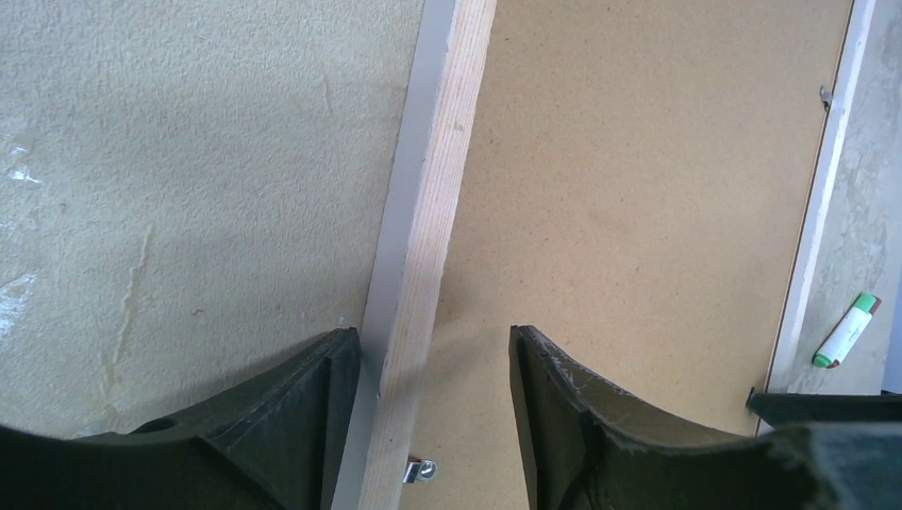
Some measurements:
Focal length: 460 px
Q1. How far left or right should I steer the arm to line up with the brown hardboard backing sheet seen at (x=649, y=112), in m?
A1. right by 0.101 metres

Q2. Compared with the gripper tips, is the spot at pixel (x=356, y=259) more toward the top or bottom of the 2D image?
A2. top

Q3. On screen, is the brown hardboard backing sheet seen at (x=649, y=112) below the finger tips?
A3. no

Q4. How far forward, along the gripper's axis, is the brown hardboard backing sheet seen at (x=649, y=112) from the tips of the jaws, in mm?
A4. about 120 millimetres

